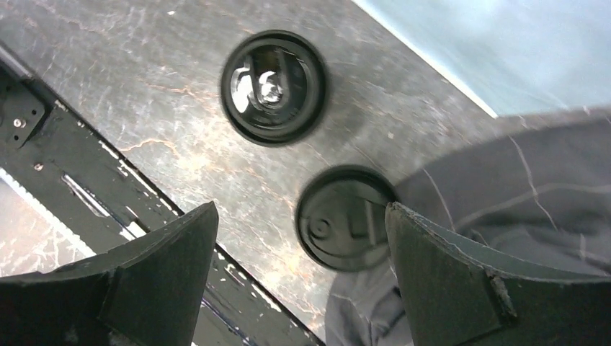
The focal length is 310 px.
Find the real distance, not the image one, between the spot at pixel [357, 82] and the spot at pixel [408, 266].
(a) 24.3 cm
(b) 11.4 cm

(a)

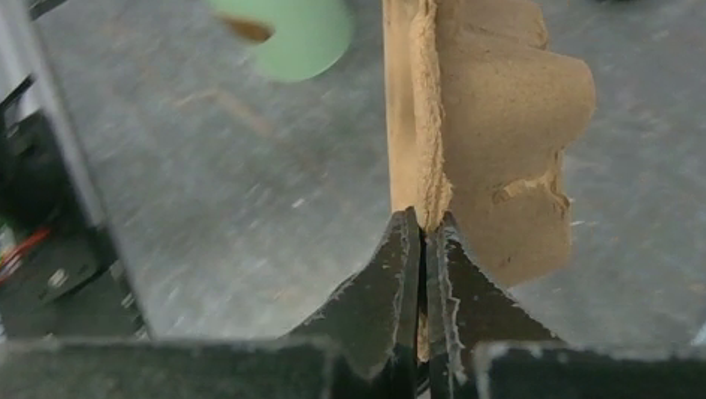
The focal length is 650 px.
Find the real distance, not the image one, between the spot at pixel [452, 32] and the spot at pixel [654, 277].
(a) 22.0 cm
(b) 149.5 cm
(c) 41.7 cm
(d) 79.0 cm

(c)

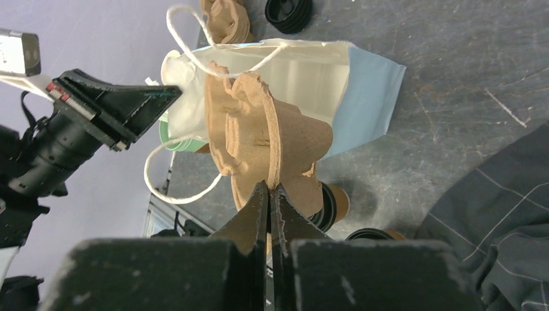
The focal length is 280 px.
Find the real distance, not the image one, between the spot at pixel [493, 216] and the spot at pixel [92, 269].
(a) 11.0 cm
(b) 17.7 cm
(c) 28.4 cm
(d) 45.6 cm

(d)

